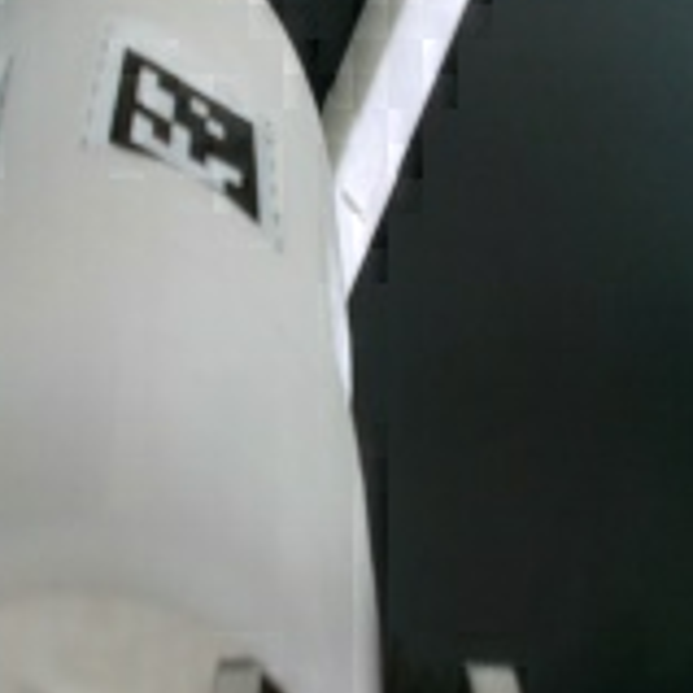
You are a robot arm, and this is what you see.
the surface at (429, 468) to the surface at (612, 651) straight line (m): 0.147
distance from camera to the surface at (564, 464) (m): 0.351
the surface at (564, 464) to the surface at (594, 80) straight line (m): 0.109
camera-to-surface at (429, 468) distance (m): 0.323
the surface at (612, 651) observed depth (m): 0.394
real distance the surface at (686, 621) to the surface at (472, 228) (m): 0.214
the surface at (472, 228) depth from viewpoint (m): 0.303
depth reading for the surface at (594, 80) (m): 0.307
